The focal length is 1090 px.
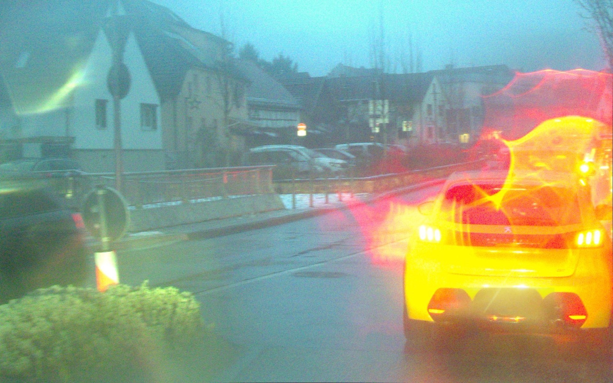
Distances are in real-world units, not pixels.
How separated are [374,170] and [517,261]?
1083 inches

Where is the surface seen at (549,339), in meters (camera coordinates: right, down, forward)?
(1.82, 1.13, 8.15)

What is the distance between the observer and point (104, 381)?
312 inches

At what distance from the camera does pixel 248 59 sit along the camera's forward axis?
37.4 m

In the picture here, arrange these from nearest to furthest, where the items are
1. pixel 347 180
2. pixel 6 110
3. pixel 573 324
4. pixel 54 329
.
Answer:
pixel 54 329, pixel 573 324, pixel 347 180, pixel 6 110

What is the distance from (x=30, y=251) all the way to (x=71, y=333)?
2.40 feet

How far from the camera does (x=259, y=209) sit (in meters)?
24.1

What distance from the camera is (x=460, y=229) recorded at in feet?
27.8

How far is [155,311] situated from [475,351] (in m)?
2.45

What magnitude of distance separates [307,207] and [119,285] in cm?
2041

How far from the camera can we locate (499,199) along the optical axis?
8.53 meters

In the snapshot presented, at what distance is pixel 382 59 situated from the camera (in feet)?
138

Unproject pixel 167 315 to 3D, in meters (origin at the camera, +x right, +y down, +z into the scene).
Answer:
(-1.00, 0.92, 7.98)

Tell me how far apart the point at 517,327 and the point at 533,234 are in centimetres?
70

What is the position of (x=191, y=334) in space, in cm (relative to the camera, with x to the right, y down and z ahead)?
(-83, 107, 800)

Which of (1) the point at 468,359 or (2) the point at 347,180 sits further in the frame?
(2) the point at 347,180

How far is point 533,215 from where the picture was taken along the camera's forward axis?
8390 mm

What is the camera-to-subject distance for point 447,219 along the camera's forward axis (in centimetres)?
870

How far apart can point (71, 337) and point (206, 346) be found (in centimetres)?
100

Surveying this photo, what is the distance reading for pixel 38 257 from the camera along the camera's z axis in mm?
8321

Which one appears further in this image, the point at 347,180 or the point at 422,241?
the point at 347,180

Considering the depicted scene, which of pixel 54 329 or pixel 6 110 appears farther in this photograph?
pixel 6 110

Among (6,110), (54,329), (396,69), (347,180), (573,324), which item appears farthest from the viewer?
(6,110)
